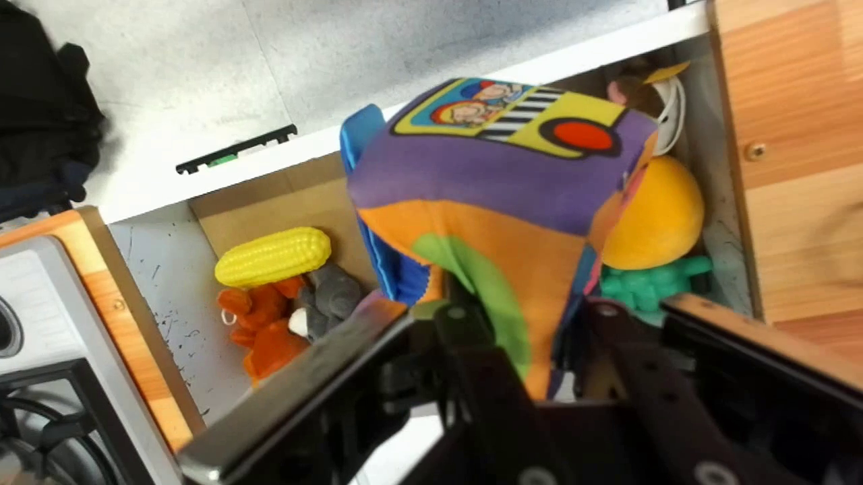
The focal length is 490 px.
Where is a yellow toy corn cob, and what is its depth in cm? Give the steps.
Location: (283, 254)
Opposite edges: (265, 236), (279, 280)
Size in the image = sqrt((279 - 265)**2 + (280 - 236)**2) = 46 px
True size ~ 3.2 cm
Distance = focal length * true size / size in the image = 490 * 3.2 / 46 = 34.1 cm
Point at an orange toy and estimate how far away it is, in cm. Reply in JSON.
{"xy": [259, 305], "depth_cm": 34.6}
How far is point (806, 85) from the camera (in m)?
0.184
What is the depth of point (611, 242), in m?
0.262
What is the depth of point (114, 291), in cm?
29.7
